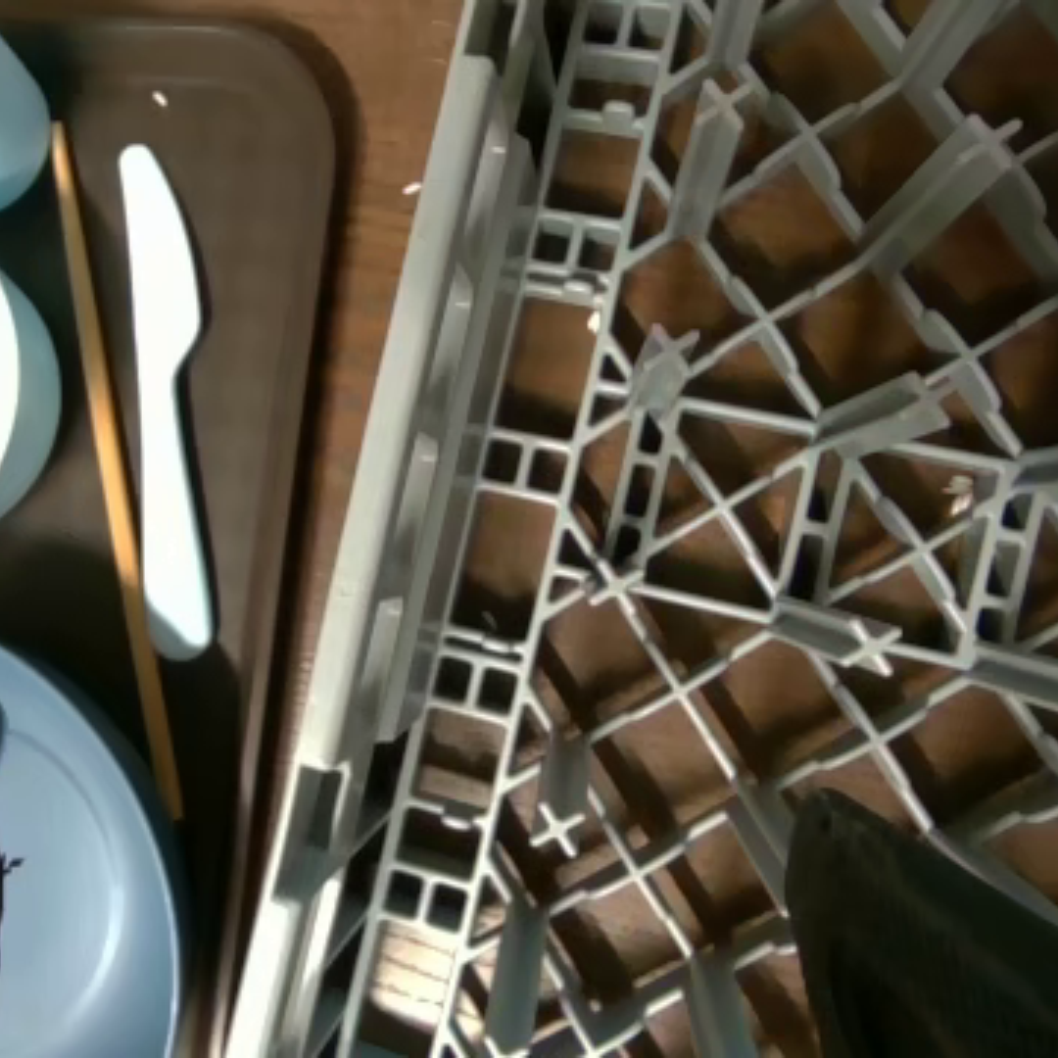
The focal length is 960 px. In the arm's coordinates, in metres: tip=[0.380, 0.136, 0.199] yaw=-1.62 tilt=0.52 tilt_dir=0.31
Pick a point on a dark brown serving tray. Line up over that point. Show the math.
Dark brown serving tray: at (236, 133)
Going straight down, the gripper lands at: (526, 677)
Offset right in the picture ≈ -0.097 m
Offset up in the picture ≈ 0.174 m
Picture right, in the arm's axes = (cos(yaw), sin(yaw)) = (cos(-1.62), sin(-1.62)) = (-0.049, -0.999)
Picture up, in the arm's axes = (-sin(yaw), cos(yaw)) = (0.999, -0.049)
Move = offset right × picture right + offset up × picture up = -0.097 × (-0.049, -0.999) + 0.174 × (0.999, -0.049) = (0.179, 0.088) m
Goal = tip + move = (0.380, 0.136) + (0.179, 0.088) = (0.559, 0.224) m
Length of the move = √(0.179² + 0.088²) = 0.199 m
Lined up already (within 0.02 m)? 0.199 ≥ 0.02, so no
